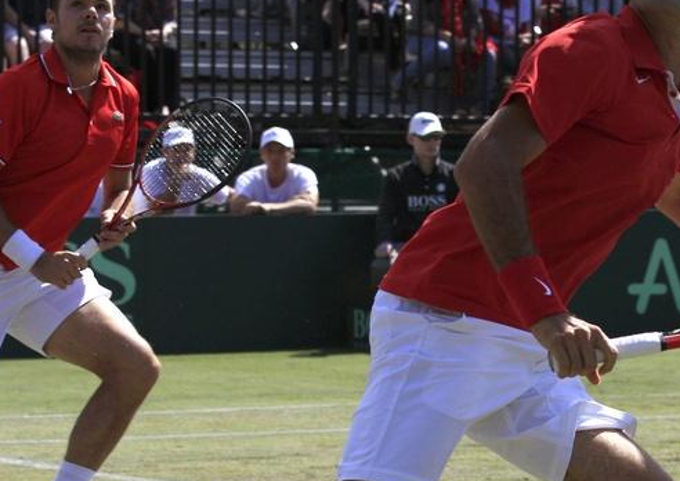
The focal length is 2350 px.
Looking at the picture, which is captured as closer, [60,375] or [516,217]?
[516,217]

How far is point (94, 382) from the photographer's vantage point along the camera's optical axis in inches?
597

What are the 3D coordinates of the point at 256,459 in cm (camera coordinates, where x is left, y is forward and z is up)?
(40, 1109, -104)

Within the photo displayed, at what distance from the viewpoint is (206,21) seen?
61.4 ft

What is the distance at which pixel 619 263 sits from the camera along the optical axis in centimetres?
1789

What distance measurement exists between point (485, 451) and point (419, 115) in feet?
18.8

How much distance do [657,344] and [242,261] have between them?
1214 centimetres

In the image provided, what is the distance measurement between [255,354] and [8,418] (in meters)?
4.09

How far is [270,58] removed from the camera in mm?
18875

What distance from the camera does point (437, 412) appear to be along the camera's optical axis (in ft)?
16.4

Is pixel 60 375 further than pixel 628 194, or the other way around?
pixel 60 375

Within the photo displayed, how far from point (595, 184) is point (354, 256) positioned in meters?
12.4

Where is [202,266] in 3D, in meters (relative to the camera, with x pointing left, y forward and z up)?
(0.99, 17.00, -0.18)

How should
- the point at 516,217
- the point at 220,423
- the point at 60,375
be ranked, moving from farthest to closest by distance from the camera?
the point at 60,375 > the point at 220,423 > the point at 516,217

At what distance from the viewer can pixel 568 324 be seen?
187 inches

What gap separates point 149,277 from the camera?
16846 millimetres

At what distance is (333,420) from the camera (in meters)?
12.8

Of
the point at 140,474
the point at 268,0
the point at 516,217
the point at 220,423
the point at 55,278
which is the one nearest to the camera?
the point at 516,217

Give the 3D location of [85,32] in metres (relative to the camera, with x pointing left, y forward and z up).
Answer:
(0.88, 8.13, 0.71)

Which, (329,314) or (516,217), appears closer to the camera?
(516,217)

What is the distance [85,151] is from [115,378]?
2.62 feet

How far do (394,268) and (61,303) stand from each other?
3233 millimetres

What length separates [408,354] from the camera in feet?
16.6
